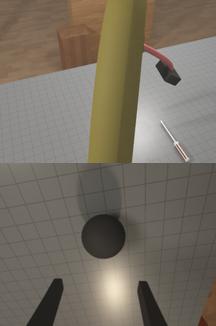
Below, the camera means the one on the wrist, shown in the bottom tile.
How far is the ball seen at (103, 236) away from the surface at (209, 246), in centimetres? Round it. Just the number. 18
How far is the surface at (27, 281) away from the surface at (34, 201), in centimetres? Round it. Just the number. 15
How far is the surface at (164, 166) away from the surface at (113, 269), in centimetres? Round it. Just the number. 17
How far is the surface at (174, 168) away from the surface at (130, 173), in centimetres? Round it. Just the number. 5
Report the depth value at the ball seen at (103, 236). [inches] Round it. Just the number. 6
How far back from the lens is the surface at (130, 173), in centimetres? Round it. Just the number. 18
